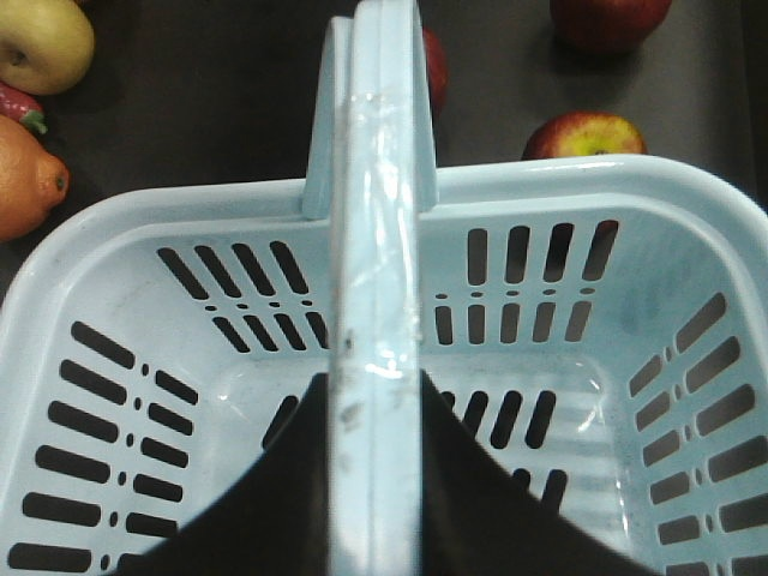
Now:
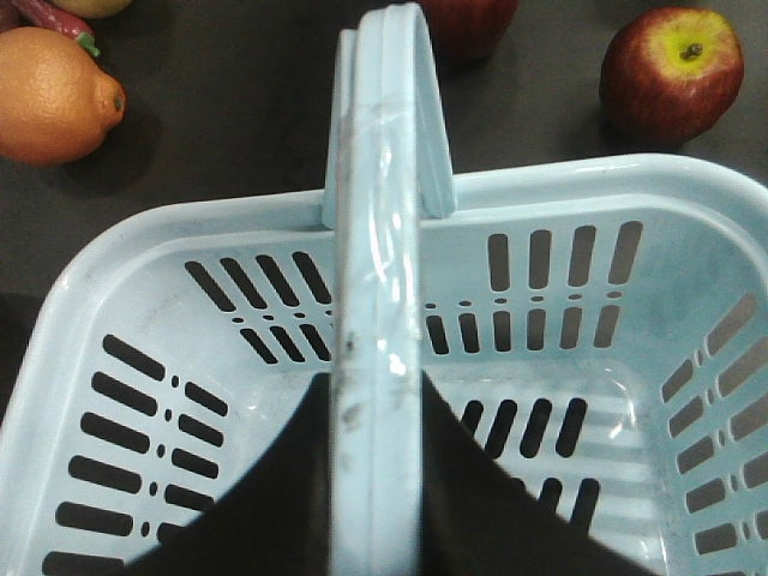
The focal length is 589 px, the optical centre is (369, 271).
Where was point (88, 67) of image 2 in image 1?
[30, 150]
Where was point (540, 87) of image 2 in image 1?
hidden
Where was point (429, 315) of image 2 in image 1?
hidden
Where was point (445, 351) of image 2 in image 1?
hidden
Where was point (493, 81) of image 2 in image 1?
hidden
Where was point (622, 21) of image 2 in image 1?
[548, 111]
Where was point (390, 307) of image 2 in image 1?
moved
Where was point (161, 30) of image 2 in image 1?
[111, 107]
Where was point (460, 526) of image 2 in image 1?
on the gripper
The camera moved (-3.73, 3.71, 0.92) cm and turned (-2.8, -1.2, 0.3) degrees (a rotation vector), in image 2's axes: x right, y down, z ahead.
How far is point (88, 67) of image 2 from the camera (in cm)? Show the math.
Match in image 1: (30, 150)
Lens distortion: small
Corrected for the turn = (30, 150) rotated by (2.8, 1.2, -0.3) degrees = (42, 123)
Shift in y = 123 - 67 = 56 px
Pixels from centre = 123 - 271 = -148 px
Depth = (focal length * move down - pixels from centre * move ahead) / shift = (589 * 3.71 - (-148) * 0.92) / 56 = (2185.19 - (-136.16)) / 56 = 2321.35 / 56 = 41.5 cm
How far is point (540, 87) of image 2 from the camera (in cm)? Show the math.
Match in image 1: hidden, so can't triangulate
Depth by eye ~ 41.0 cm
